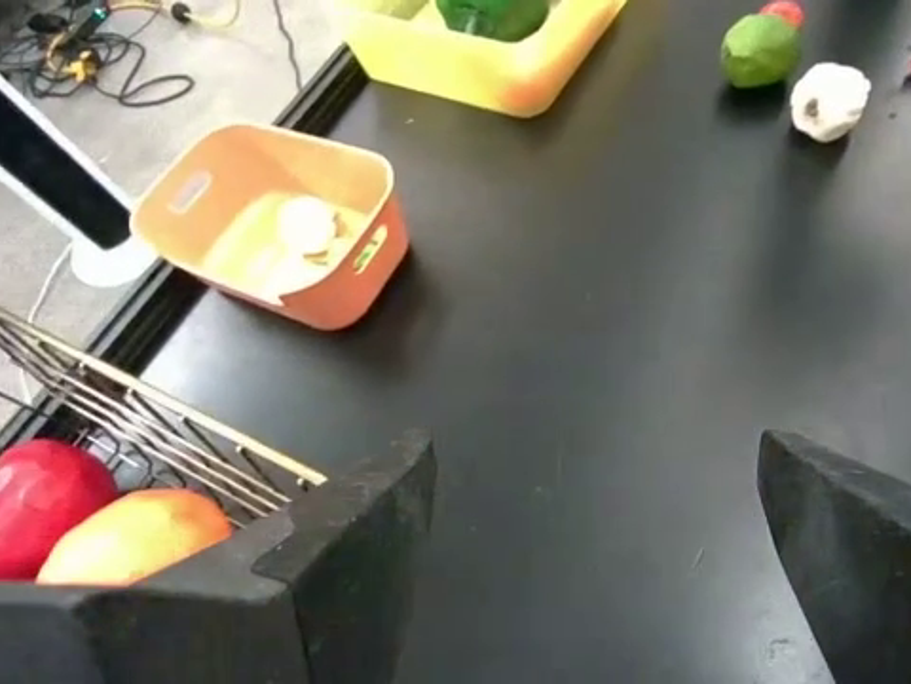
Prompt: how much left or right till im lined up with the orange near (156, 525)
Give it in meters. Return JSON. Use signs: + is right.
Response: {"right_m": -0.180}

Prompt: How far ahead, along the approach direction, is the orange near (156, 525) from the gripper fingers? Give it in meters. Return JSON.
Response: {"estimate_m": 0.126}

